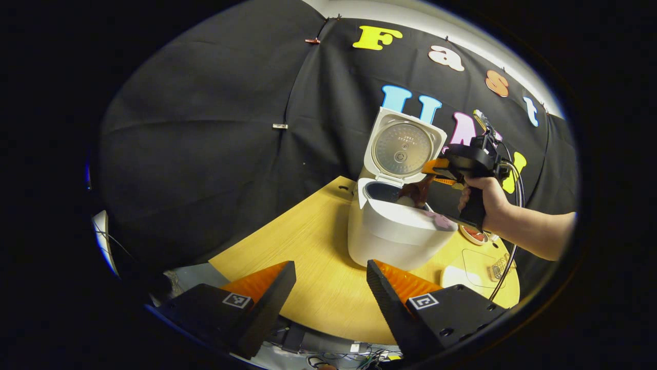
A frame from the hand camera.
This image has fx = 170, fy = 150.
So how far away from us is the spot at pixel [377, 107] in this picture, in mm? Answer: 764 mm
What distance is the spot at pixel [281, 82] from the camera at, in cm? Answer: 68 cm
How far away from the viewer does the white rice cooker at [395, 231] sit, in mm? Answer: 277 mm
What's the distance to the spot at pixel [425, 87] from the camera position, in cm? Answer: 61 cm
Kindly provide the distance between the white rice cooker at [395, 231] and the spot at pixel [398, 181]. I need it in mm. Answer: 309 mm
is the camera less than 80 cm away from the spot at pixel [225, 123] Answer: Yes
